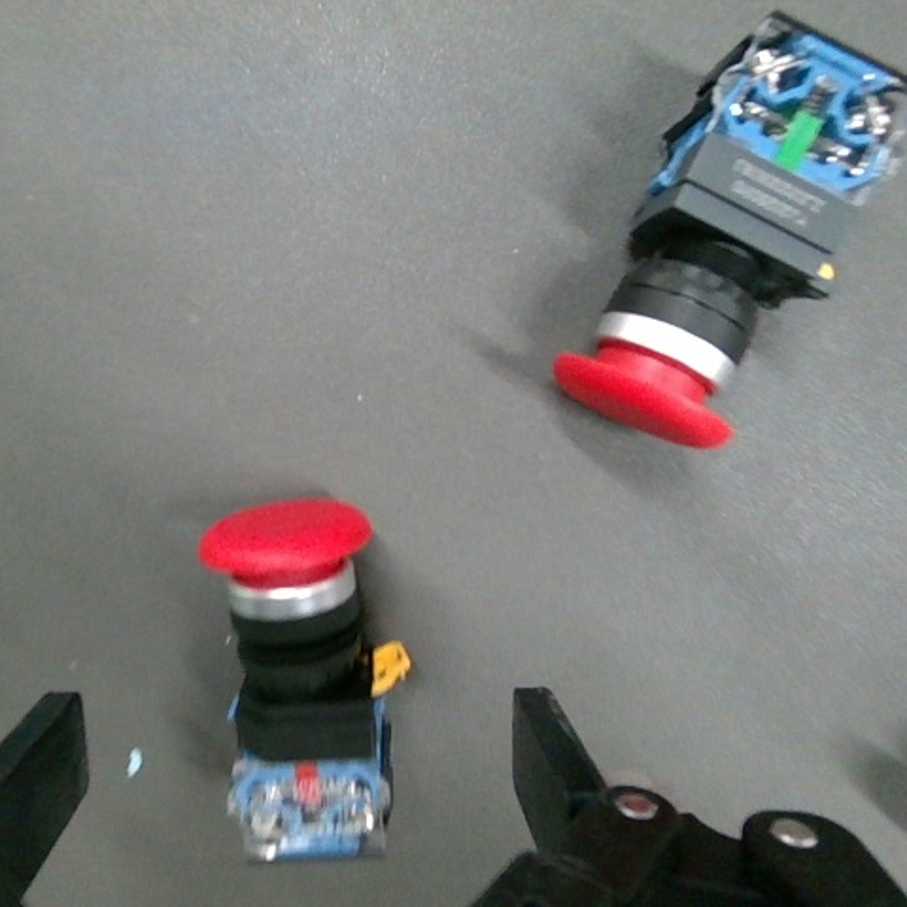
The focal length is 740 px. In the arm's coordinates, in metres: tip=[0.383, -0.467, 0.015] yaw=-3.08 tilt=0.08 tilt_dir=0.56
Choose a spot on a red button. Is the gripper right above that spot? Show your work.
Red button: at (295, 662)
Going straight down, the gripper lands at: (301, 738)
Error right in the picture: about -0.001 m
Error up in the picture: about 0.018 m
Picture right, in the arm's axes = (cos(yaw), sin(yaw)) = (cos(-3.08), sin(-3.08)) = (-0.998, -0.062)
Picture up, in the arm's axes = (-sin(yaw), cos(yaw)) = (0.062, -0.998)
Move = error right * picture right + error up * picture up = -0.001 * (-0.998, -0.062) + 0.018 * (0.062, -0.998) = (0.002, -0.018) m
Goal = tip + move = (0.383, -0.467) + (0.002, -0.018) = (0.385, -0.485) m
Distance to move = sqrt(0.002^2 + (-0.018)^2) = 0.018 m
Lined up (within 0.02 m)? 0.018 < 0.02, so yes
